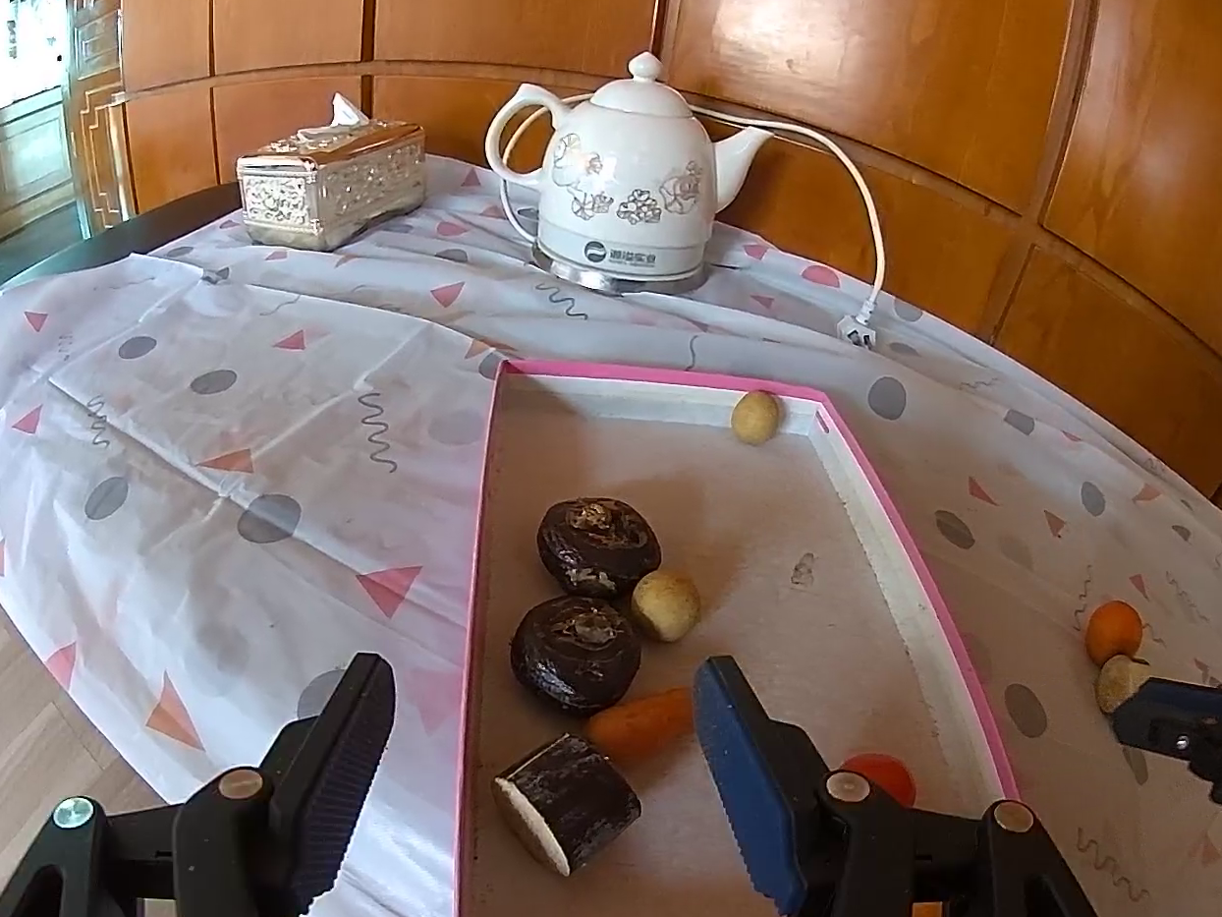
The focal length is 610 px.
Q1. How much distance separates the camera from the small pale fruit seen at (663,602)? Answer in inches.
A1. Roughly 8.1 inches

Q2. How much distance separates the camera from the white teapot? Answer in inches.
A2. Roughly 15.6 inches

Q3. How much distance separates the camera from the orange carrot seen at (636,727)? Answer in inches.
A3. Roughly 6.8 inches

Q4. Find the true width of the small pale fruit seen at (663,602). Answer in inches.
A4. Roughly 1.0 inches

